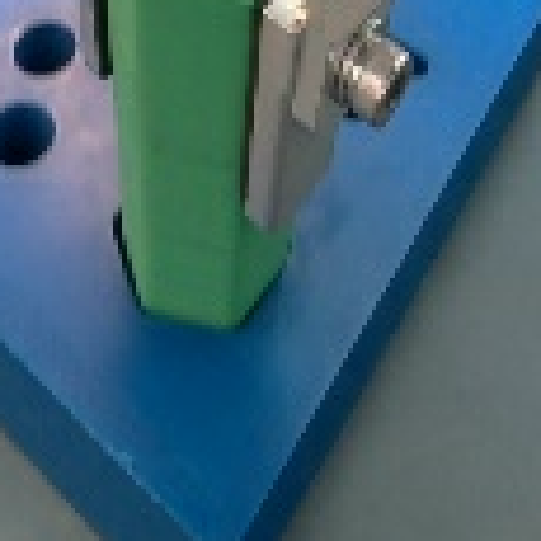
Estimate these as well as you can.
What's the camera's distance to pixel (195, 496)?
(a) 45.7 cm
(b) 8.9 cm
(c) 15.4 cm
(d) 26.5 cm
c
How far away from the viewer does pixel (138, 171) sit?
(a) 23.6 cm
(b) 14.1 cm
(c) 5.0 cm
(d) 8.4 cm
b
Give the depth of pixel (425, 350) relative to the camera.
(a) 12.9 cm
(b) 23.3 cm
b
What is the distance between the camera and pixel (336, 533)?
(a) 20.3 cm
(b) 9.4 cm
a
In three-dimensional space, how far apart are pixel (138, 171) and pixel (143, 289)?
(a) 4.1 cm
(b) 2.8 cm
b
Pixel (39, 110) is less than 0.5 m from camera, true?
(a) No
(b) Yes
b
